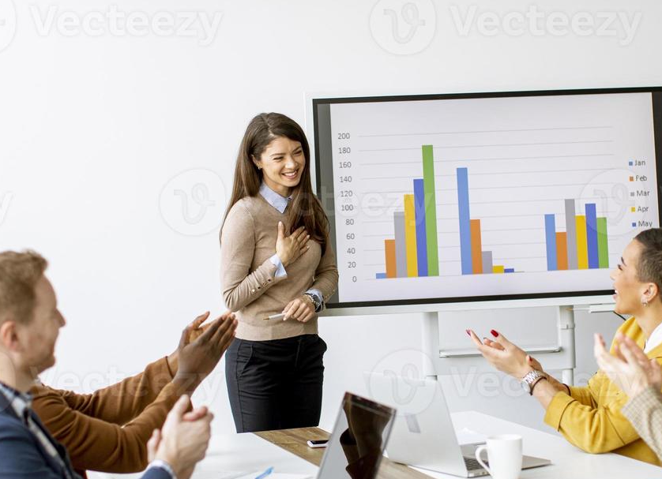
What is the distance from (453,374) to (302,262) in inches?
39.0

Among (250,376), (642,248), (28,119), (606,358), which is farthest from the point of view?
(28,119)

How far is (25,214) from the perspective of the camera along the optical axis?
3959mm

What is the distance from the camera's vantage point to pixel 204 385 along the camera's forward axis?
403cm

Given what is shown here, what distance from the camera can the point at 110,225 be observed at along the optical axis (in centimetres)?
399

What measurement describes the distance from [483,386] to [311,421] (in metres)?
0.97

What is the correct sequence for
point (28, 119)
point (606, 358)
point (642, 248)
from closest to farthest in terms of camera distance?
point (606, 358)
point (642, 248)
point (28, 119)

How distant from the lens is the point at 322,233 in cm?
347

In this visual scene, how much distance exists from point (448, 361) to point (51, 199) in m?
1.65

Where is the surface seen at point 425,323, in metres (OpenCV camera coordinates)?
(0.35, 0.31, 3.71)

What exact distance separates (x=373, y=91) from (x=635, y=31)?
4.15ft

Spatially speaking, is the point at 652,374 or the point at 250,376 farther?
the point at 250,376

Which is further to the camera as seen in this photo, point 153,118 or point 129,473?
point 153,118

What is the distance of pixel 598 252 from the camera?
3.63 meters

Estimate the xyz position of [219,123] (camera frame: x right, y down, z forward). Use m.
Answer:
(-0.44, -0.46, 4.03)

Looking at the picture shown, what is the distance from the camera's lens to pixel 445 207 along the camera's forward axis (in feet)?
11.8

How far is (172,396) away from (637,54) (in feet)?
8.91

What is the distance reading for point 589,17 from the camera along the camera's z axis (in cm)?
415

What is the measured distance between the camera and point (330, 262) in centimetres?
352

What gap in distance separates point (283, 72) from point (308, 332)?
3.80ft

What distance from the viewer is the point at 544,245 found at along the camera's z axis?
3621 mm

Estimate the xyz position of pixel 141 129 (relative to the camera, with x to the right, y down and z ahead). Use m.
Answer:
(-0.74, -0.43, 4.00)

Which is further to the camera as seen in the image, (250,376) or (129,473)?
(250,376)
